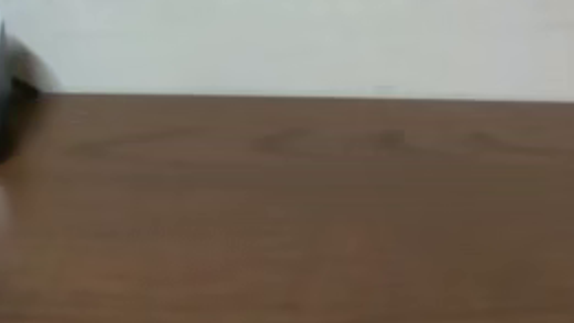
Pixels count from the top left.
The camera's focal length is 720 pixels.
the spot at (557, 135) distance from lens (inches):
22.6
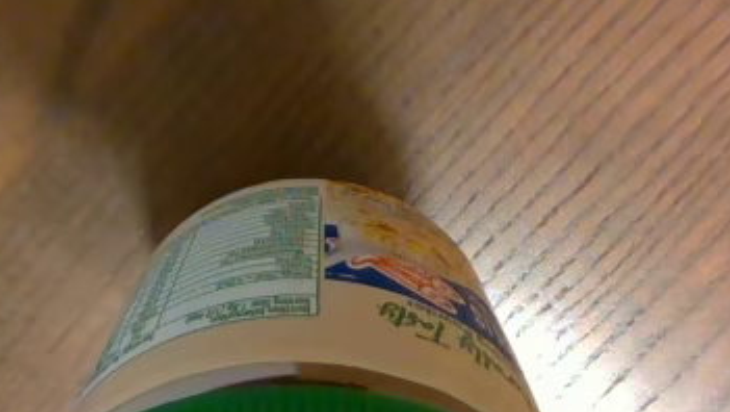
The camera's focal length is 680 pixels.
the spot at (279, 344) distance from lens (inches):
2.8
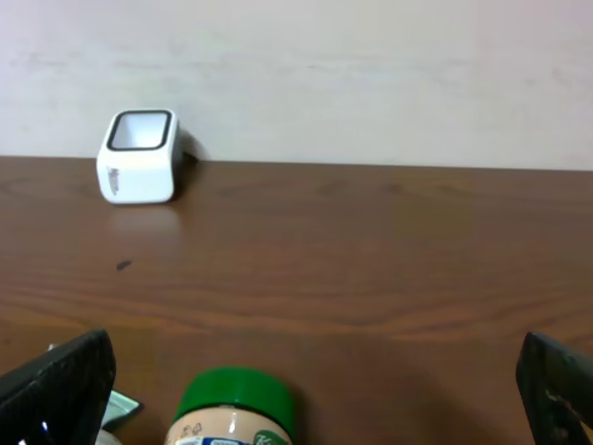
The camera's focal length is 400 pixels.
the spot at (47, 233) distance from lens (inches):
18.0
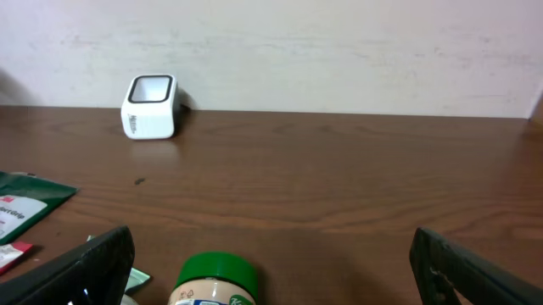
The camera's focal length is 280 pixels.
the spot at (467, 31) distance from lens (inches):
20.8
